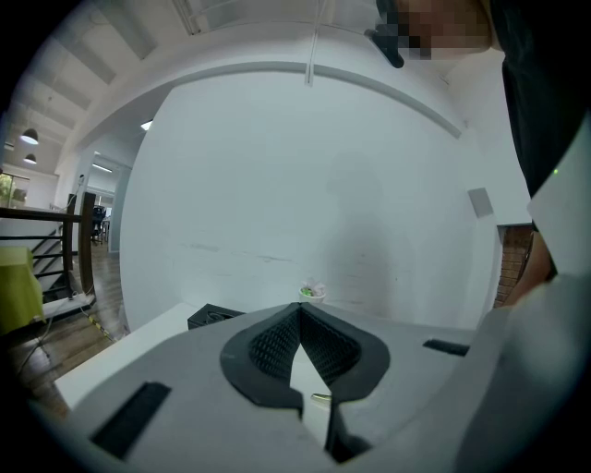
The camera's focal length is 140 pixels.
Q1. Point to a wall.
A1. 304,184

